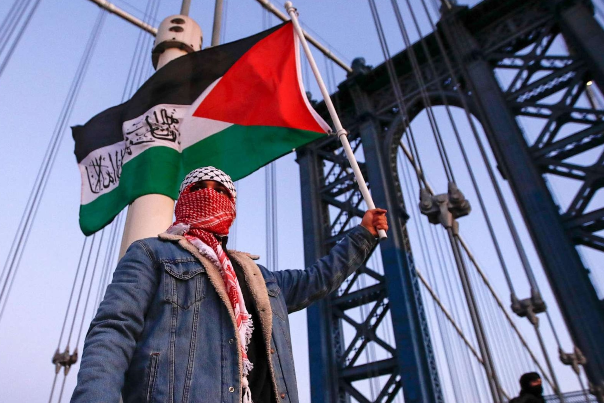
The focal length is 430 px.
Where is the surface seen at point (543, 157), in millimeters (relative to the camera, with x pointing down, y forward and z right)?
(-1585, 18515, 9049)

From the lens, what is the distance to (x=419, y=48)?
26090mm

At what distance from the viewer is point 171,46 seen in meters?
3.99

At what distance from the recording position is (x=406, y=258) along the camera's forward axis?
21.5 m

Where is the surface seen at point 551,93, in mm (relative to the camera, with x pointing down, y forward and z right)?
(-4268, 19788, 9851)

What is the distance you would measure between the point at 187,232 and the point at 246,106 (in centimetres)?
214

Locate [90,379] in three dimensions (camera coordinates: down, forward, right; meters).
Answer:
(0.48, 1.05, -0.57)

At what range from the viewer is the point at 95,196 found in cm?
366

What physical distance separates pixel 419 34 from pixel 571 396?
1479 cm

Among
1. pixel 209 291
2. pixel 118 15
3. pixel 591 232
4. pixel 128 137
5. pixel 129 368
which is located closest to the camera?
pixel 129 368

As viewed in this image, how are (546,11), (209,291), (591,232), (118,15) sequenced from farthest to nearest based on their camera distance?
1. (546,11)
2. (591,232)
3. (118,15)
4. (209,291)

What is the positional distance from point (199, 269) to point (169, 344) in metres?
0.32

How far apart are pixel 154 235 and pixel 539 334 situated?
514 centimetres

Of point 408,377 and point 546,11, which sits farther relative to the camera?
point 546,11

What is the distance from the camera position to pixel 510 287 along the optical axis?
5.79 m

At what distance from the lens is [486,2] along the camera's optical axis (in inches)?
894

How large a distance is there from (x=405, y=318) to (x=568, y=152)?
29.3ft

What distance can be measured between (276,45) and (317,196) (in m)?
22.1

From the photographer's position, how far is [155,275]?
1469mm

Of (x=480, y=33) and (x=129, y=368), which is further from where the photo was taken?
(x=480, y=33)

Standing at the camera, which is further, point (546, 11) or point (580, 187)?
point (546, 11)

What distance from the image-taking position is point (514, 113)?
20.0 meters

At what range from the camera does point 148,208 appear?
2966mm
